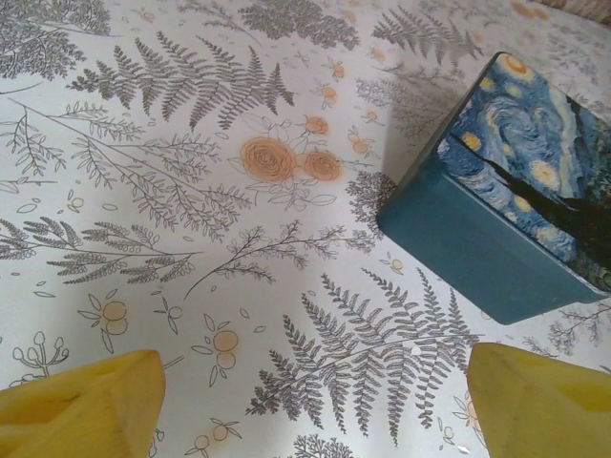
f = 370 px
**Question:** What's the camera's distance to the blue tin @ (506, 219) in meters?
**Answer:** 0.201

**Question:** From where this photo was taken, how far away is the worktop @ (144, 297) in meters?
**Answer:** 0.195

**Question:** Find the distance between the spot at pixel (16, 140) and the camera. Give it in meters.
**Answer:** 0.213

